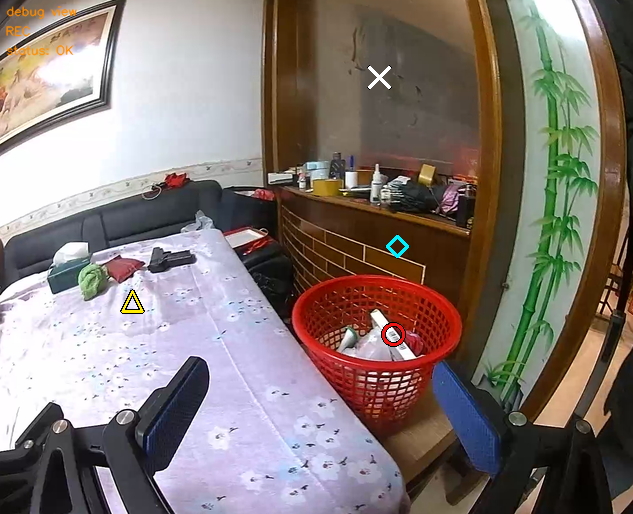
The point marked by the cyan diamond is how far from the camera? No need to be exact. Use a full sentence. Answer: The scene depth at the point marked by the cyan diamond is 66 cm.
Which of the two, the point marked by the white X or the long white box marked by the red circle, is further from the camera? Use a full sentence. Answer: Of the point marked by the white X and the long white box marked by the red circle, the more remote from the camera is the point marked by the white X.
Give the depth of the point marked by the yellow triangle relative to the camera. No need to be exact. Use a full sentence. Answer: The camera is separated from the point marked by the yellow triangle by 42 cm.
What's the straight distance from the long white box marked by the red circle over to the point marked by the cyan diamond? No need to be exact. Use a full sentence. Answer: The segment joining the long white box marked by the red circle and the point marked by the cyan diamond has a length of 37 cm.
